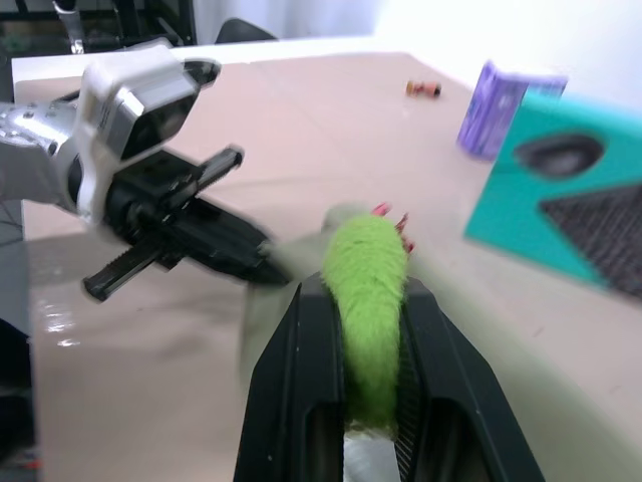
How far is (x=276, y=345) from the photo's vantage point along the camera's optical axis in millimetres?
69

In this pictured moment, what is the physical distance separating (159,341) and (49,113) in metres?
0.176

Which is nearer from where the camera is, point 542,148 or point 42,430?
point 42,430

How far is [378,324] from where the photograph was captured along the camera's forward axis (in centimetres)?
7.2

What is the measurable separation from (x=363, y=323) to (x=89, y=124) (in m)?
0.172

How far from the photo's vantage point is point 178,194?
0.224m

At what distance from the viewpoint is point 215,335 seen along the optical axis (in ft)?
1.036

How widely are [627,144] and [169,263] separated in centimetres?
37.5

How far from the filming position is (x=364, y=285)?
0.077 metres

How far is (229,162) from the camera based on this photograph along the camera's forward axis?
0.871 ft

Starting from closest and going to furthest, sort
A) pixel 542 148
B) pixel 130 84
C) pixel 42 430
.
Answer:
1. pixel 130 84
2. pixel 42 430
3. pixel 542 148

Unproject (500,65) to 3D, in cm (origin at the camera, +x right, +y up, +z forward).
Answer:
(24.9, 23.4, 52.6)

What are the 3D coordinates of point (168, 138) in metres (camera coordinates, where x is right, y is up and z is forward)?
(-0.078, 0.055, 0.211)

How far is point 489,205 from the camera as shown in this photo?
410 millimetres

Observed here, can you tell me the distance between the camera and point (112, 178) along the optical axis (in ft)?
0.707

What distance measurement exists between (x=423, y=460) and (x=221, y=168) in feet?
0.742

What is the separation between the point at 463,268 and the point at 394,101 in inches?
15.88

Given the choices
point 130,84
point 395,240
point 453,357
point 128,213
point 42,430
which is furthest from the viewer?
point 42,430

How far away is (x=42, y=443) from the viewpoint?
252 millimetres

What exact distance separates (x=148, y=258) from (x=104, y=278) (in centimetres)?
2.7

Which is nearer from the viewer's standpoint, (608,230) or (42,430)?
(42,430)

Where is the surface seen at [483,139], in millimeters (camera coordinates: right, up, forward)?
(241, 145, 564)

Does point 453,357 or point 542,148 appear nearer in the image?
point 453,357
